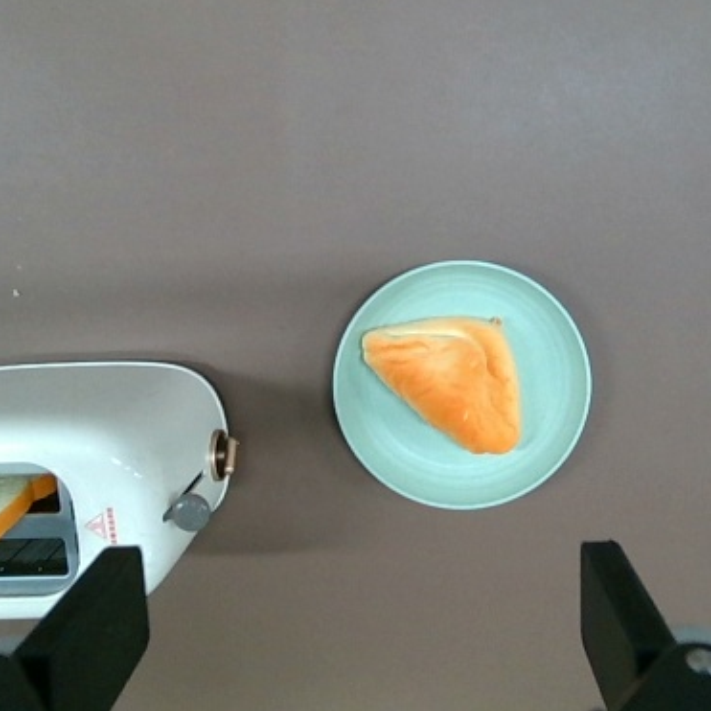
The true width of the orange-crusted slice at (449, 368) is 98 mm.
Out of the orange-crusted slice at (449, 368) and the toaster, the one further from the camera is the orange-crusted slice.
